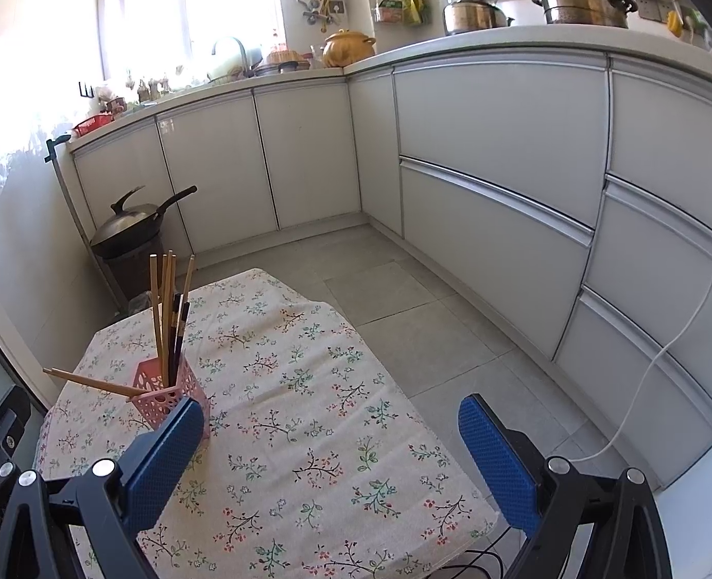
Does the camera see the spot at pixel (444, 472) from a shorter distance than the spot at pixel (360, 415)? Yes or no?

yes

Depth check: which is nearer the camera, the spot at pixel (228, 482) or the spot at pixel (322, 100)?

the spot at pixel (228, 482)

How far is the spot at pixel (270, 277) from me, looking through this camera (cm)?

approximately 68.2 centimeters

What's the camera depth reading for the spot at pixel (211, 270) (cm)?

approximately 131.1 centimeters

Could you estimate how far the spot at pixel (327, 278) is from the camera (cm)?

approximately 116.9 centimeters

